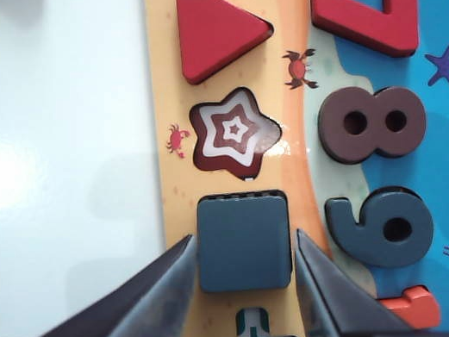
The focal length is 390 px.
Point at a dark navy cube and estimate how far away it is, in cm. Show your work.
Pixel: (244, 254)
Endpoints: (240, 194), (246, 289)
Span in the image = √((246 - 240)² + (289 - 194)²) = 95 px
Physical span ≈ 2.9 cm
Depth = focal length × physical span / span in the image = 390 × 2.9 / 95 = 11.9 cm
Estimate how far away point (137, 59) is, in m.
0.134
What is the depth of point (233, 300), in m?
0.134
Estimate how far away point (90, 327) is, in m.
0.068
